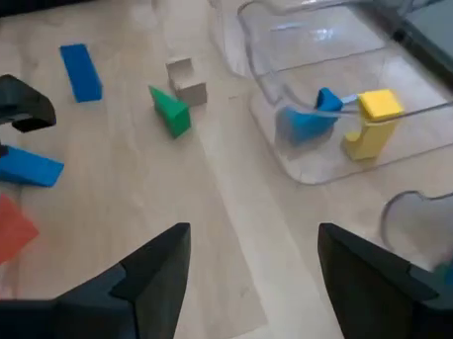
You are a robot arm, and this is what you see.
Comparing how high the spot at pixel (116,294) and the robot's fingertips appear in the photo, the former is lower.
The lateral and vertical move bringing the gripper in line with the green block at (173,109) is 6.5 centimetres left and 0.5 centimetres up.
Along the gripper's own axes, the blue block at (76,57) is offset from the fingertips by 17.9 centimetres left, 5.6 centimetres up and 28.9 centimetres forward.
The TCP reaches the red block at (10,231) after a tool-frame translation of 18.9 centimetres left, 7.9 centimetres down and 13.6 centimetres forward.
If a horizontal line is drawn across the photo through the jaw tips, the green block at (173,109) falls above it.
